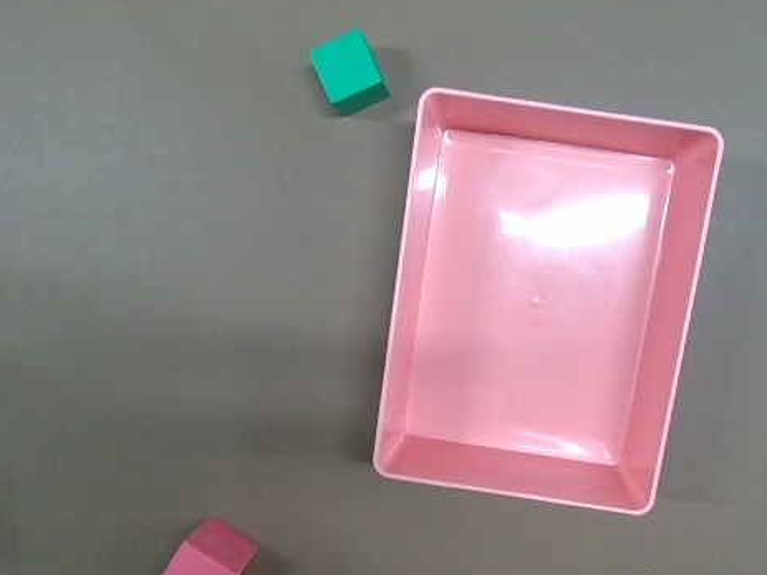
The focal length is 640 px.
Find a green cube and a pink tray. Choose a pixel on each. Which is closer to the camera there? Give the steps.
Green cube: at (345, 63), depth ≈ 54.8 cm
Pink tray: at (555, 229), depth ≈ 60.9 cm
Comparison: 54.8 < 60.9
Closer to the camera: green cube
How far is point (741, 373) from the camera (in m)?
0.624
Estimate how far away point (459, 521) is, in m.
0.658
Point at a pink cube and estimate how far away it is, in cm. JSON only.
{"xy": [216, 552], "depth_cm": 62.9}
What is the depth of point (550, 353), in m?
0.628
